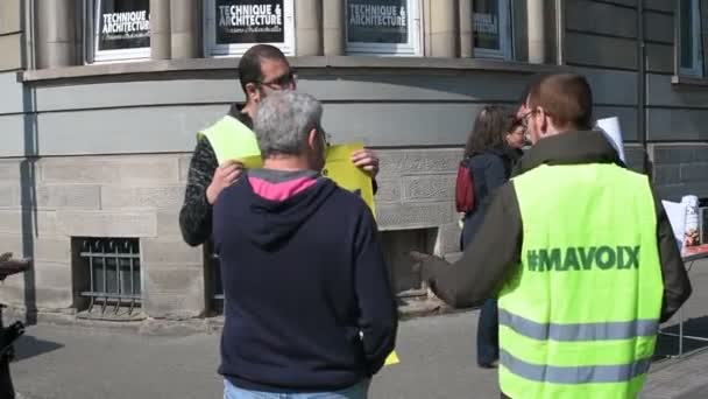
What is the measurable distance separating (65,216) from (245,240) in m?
6.55

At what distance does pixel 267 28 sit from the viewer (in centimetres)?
886

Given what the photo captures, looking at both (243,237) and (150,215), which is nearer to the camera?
(243,237)

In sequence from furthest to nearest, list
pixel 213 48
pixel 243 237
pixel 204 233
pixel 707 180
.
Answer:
pixel 707 180
pixel 213 48
pixel 204 233
pixel 243 237

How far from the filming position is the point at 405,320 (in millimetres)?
8758

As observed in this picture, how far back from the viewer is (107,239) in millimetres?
9008

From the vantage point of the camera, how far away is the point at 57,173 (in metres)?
9.02

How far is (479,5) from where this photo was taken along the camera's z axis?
9.87 m

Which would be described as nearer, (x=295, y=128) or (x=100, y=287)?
(x=295, y=128)

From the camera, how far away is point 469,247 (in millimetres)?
3043

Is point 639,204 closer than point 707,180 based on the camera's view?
Yes

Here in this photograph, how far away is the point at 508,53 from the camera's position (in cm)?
1011

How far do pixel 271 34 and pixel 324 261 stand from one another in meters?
6.36

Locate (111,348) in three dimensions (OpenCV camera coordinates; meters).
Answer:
(-2.03, 1.24, 8.06)

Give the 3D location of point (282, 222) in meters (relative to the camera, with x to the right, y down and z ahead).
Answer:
(-0.21, 0.07, 2.79)

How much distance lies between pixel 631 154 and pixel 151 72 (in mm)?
6217

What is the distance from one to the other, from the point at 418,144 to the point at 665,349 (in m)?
2.90

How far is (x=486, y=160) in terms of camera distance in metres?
6.79

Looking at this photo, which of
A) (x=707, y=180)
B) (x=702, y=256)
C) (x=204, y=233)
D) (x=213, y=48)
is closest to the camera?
(x=204, y=233)

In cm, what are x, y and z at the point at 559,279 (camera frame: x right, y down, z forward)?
(62, 24, 290)

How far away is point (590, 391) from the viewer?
295 cm

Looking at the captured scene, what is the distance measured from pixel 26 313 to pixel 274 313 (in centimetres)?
696

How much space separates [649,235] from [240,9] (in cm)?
647
